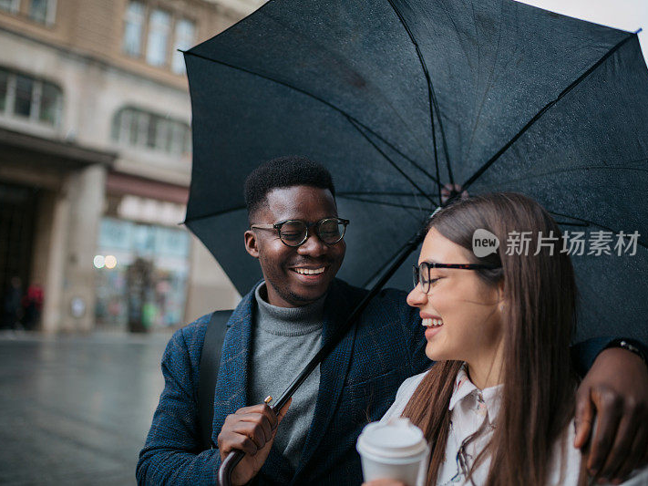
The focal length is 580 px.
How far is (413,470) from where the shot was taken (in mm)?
1041

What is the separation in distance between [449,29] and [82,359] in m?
12.3

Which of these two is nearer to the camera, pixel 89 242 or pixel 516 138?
pixel 516 138

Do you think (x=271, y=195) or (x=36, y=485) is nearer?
(x=271, y=195)

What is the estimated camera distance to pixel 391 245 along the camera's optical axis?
253 cm

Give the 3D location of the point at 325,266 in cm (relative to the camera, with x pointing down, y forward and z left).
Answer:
(8, 192, -1)

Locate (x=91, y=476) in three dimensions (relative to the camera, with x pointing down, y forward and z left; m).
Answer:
(1.97, 4.87, 1.97)

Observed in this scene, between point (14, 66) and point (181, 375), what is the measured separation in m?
17.6

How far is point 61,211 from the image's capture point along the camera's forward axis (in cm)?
1773

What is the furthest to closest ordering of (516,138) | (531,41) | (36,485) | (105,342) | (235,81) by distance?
(105,342), (36,485), (235,81), (516,138), (531,41)

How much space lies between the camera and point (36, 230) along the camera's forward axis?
18.0 m

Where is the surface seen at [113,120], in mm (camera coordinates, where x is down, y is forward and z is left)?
(-3945, 18620, 6803)

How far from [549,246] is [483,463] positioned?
20.9 inches

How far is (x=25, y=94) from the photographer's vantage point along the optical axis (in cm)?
1698

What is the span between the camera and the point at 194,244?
20.4m

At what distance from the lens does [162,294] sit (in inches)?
780

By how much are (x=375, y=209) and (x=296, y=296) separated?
0.75 metres

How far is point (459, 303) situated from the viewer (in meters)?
1.41

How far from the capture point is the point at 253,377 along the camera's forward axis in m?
1.97

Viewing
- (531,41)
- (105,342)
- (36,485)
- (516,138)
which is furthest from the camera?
(105,342)

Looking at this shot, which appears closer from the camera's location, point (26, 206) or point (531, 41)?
point (531, 41)

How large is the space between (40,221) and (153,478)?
721 inches

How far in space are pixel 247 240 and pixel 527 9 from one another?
1167mm
